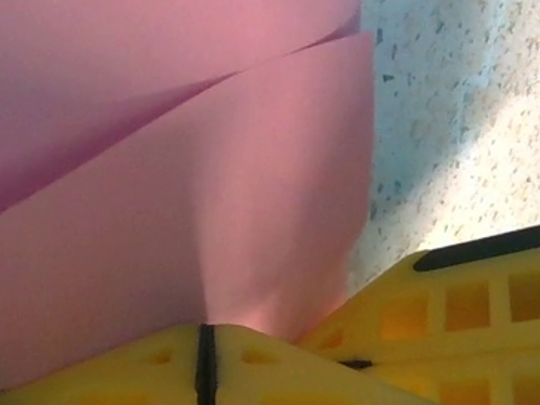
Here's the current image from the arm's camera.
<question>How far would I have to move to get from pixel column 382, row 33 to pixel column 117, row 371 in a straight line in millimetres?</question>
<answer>The Euclidean distance from pixel column 382, row 33 to pixel column 117, row 371 measures 76mm.</answer>
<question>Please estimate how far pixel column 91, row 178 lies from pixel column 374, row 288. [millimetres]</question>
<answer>Between pixel column 91, row 178 and pixel column 374, row 288, the distance is 71mm.</answer>
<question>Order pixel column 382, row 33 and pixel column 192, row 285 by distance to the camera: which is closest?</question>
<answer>Between pixel column 382, row 33 and pixel column 192, row 285, the one that comes first in depth is pixel column 192, row 285.</answer>
